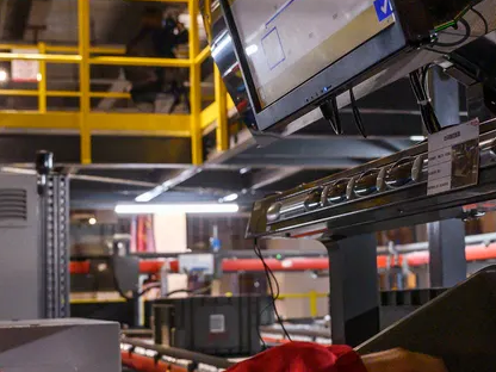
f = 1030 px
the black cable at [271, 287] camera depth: 2.24 metres
